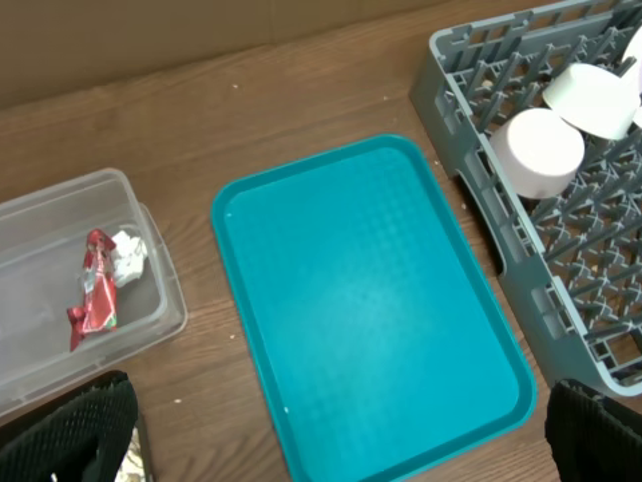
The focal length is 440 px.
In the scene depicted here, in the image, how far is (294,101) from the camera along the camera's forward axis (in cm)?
65.4

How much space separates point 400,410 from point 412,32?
57.7cm

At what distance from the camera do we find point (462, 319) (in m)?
0.538

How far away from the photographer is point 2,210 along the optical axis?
0.478m

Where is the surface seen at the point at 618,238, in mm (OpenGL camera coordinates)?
(402, 3, -563)

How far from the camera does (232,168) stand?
614mm

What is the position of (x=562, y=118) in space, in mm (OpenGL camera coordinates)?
(304, 154, -530)

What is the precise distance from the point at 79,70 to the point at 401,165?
1.573 feet

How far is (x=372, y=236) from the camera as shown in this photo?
0.576 metres

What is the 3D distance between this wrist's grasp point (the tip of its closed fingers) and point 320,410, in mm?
438

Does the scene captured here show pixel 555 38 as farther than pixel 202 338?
Yes

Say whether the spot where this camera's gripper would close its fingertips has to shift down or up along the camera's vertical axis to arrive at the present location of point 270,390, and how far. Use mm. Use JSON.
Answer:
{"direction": "down", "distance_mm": 137}

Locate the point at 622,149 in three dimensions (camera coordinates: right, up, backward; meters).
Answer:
(0.419, 0.127, -0.578)

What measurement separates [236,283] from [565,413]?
0.485m

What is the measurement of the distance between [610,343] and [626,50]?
436 mm

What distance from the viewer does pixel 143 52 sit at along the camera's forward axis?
63.9 cm

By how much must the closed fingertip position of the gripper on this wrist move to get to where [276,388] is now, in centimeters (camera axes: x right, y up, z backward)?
(-5.5, -13.8, -41.2)

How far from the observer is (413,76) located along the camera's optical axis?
0.671 meters

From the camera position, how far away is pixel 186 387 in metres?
0.513

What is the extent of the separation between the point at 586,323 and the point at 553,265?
81 mm

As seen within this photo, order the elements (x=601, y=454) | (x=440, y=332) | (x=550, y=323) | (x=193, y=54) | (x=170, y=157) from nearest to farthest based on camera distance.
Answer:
(x=601, y=454)
(x=550, y=323)
(x=440, y=332)
(x=170, y=157)
(x=193, y=54)

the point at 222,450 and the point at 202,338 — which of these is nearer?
the point at 222,450

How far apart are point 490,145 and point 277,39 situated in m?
0.371

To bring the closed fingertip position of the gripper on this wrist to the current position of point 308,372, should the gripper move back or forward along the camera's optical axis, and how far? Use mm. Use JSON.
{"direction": "forward", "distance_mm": 421}

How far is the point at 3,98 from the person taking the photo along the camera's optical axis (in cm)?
64.0

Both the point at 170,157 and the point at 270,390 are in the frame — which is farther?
the point at 170,157

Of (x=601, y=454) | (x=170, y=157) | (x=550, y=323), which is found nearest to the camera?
(x=601, y=454)
